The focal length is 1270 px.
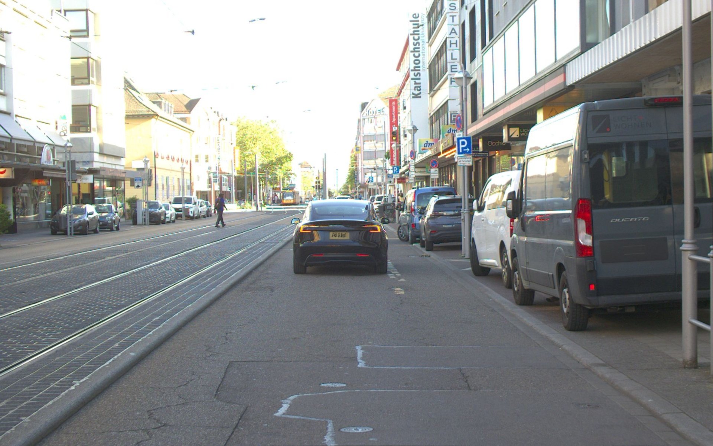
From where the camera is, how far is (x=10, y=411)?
8.48 m

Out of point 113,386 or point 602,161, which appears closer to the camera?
point 113,386

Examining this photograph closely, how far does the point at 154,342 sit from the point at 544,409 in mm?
4666

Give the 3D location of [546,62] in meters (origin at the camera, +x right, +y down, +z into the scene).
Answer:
(5.37, -4.31, 35.50)

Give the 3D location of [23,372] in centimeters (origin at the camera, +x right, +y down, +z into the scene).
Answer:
(-269, 125, 1034)

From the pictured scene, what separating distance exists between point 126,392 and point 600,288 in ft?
17.6

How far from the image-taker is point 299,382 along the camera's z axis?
10399 millimetres

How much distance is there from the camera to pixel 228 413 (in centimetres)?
884

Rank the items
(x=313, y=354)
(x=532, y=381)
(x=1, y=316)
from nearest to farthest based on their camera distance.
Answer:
1. (x=532, y=381)
2. (x=313, y=354)
3. (x=1, y=316)

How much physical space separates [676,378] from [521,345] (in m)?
2.85

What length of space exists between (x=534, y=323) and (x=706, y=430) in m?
6.97

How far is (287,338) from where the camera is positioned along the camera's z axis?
13.6 m

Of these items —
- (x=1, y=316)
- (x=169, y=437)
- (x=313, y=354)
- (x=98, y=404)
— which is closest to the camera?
(x=169, y=437)

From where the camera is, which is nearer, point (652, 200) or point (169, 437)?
point (169, 437)

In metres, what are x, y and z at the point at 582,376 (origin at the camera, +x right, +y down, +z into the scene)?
(1.95, 1.34, 10.86)

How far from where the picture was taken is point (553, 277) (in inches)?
595

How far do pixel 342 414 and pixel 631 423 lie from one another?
200 cm

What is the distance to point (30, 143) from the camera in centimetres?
6741

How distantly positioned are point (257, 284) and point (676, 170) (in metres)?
10.1

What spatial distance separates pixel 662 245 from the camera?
12955mm

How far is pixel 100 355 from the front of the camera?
11407 millimetres

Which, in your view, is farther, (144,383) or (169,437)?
(144,383)

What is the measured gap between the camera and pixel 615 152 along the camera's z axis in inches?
523
